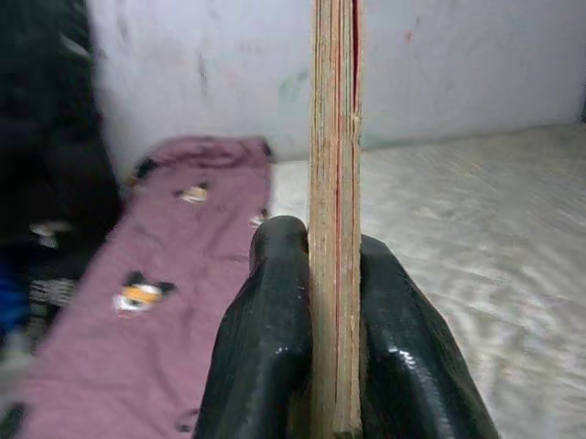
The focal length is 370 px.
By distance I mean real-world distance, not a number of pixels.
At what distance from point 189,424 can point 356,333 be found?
1.697 feet

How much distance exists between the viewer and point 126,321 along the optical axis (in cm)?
69.5

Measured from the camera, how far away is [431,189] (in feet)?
3.490

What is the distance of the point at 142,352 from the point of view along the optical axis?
2.017 ft

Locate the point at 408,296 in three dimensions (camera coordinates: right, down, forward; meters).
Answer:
(0.020, 0.014, 0.065)

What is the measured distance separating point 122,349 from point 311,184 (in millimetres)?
664

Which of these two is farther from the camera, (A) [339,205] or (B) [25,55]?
(B) [25,55]

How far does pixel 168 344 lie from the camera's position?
624 millimetres

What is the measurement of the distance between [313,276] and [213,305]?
66.2 cm

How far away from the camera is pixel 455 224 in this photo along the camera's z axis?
2.908 ft

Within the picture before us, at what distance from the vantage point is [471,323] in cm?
61.6

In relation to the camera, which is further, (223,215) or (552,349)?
(223,215)

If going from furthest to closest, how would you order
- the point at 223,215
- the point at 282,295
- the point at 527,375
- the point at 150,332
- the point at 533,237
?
1. the point at 223,215
2. the point at 533,237
3. the point at 150,332
4. the point at 527,375
5. the point at 282,295

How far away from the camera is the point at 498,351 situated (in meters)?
0.561

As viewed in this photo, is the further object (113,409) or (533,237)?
(533,237)

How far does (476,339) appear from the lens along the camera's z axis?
0.584 m

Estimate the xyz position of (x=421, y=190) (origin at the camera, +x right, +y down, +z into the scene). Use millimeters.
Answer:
(367, -75, 1064)

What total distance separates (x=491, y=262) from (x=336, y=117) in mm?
788

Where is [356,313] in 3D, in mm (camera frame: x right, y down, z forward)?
(11, 17, 65)

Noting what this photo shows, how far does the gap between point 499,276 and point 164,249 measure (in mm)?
732

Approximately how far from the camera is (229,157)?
1.299 meters

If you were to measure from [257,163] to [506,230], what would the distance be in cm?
78.6

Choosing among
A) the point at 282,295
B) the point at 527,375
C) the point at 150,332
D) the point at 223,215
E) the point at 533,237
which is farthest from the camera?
the point at 223,215
